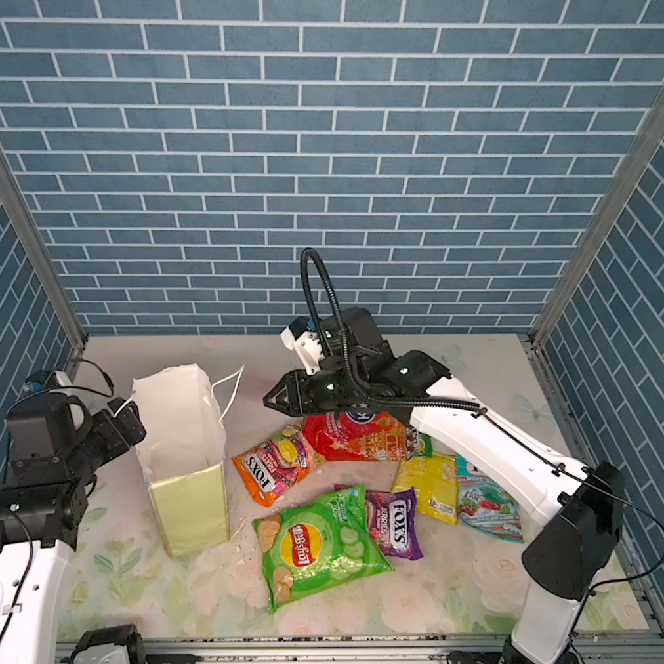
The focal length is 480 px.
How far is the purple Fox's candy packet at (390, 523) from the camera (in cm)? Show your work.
Edge pixels: (365, 523), (416, 523)
True span: about 9.6 cm
Apparent span = 416 - 365 = 51 px
Distance = focal length * true span / apparent span = 480 * 9.6 / 51 = 90.4 cm
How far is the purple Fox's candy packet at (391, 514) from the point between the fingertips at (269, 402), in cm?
32.1
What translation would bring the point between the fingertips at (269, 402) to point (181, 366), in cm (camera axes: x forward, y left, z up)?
4.9, 15.2, 5.9
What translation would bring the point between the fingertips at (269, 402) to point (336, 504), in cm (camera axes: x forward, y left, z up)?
8.7, -11.6, -18.7
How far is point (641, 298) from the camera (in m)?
0.917
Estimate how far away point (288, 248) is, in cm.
106.9
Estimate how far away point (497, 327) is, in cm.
126.3
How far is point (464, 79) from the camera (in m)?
0.813
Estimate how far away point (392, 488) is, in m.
0.958
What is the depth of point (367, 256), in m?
1.085
